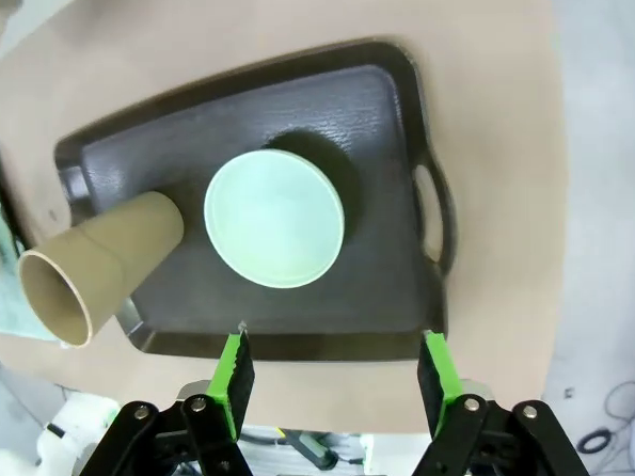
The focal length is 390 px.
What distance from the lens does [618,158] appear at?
0.995 metres

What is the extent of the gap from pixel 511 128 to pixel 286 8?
8.02 inches

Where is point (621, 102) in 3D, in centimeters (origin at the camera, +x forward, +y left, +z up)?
(91.6, -97.2, 44.3)

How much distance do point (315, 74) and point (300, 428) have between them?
1.445ft

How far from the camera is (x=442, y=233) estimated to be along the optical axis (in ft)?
1.055

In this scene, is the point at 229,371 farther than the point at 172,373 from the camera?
No

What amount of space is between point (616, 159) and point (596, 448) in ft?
5.559

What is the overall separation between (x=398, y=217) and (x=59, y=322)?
0.309 meters

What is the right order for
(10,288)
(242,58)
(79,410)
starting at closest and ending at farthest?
(242,58)
(10,288)
(79,410)

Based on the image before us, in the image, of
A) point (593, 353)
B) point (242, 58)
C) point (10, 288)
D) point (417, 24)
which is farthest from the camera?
point (593, 353)

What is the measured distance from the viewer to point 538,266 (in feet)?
1.033

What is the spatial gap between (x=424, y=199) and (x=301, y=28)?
6.79 inches

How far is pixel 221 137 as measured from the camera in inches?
13.10

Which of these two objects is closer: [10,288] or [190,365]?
[190,365]

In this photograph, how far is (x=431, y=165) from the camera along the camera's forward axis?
0.914 ft

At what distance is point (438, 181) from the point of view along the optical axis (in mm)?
278

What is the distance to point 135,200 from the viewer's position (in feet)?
1.140

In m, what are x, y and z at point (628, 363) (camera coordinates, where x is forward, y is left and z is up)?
(1.297, -1.418, -0.569)

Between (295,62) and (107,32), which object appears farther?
(107,32)

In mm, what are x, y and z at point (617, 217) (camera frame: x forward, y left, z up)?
(1076, -1055, 80)

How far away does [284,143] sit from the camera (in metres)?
0.322

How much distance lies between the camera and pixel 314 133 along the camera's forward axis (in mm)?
313

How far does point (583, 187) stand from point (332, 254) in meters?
1.185
